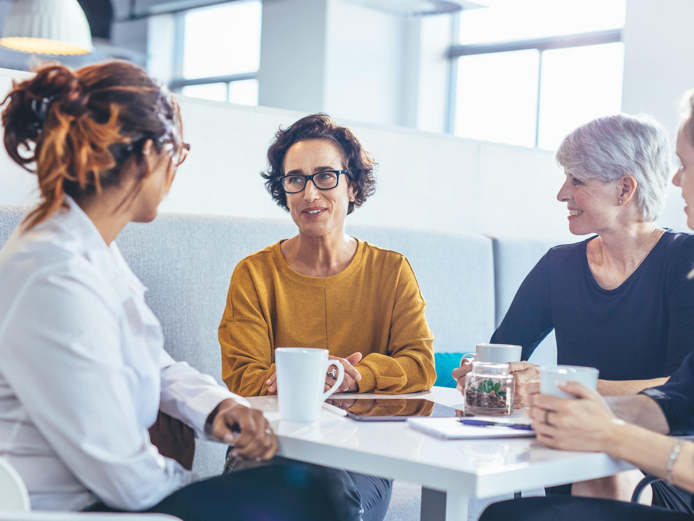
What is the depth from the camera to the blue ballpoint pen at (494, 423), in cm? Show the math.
Edge pixels: (459, 421), (531, 428)
Real span across the line of sight ~ 11.5 cm
Span in the image = sqrt((531 - 459)**2 + (428 - 421)**2) = 72 px
Focal length ~ 820 px
Distance = focal length * real span / span in the image = 820 * 11.5 / 72 = 131.0 cm
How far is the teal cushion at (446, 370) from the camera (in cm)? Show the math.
Edge pixels: (448, 352), (448, 387)
Real span across the line of sight ~ 11.0 cm
Span in the image = 387 - 352 = 35 px
Distance = focal length * real span / span in the image = 820 * 11.0 / 35 = 257.7 cm
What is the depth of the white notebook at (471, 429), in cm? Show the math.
Edge pixels: (411, 428), (531, 429)
Real span across the line of sight ~ 18.2 cm
Span in the image = sqrt((531 - 411)**2 + (429 - 428)**2) = 120 px
Distance = focal length * real span / span in the image = 820 * 18.2 / 120 = 124.4 cm
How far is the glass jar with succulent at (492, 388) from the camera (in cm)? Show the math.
Edge pixels: (489, 362), (490, 415)
Real span across the line of sight ~ 9.1 cm
Span in the image = sqrt((490 - 489)**2 + (415 - 362)**2) = 53 px
Distance = focal length * real span / span in the image = 820 * 9.1 / 53 = 140.8 cm
